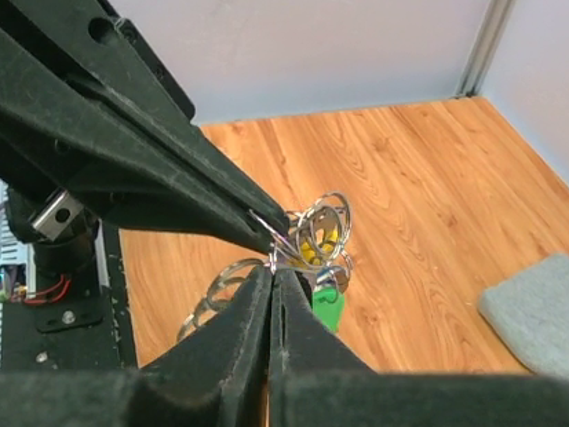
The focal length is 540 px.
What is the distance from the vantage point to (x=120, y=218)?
7.83 inches

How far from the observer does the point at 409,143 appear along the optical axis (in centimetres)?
90.4

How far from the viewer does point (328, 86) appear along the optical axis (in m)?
0.972

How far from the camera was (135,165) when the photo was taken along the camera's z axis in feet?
0.519

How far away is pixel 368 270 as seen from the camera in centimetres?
70.4

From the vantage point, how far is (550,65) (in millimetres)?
883

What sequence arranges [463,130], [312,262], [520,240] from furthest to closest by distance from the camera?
1. [463,130]
2. [520,240]
3. [312,262]

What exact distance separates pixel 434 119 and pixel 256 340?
0.931m

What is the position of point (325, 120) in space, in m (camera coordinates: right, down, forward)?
(0.072, -0.160, 0.925)

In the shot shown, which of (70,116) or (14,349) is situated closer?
(70,116)

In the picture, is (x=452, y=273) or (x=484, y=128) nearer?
(x=452, y=273)

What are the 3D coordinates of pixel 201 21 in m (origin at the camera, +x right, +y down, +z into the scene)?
(-0.126, -0.294, 0.821)

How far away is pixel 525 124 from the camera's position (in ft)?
3.142

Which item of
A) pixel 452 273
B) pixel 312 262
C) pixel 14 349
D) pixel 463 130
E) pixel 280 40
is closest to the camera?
pixel 312 262

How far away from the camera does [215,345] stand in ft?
0.296

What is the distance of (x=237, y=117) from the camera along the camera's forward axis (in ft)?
3.152

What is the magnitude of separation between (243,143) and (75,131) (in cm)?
71.1

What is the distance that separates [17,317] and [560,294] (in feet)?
2.161

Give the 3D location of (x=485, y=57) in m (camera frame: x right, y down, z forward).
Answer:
(0.387, -0.301, 1.017)

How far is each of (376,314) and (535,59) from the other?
1.863 ft

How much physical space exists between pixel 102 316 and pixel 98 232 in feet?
0.445

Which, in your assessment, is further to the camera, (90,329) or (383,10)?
(383,10)

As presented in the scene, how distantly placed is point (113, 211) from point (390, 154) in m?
0.727
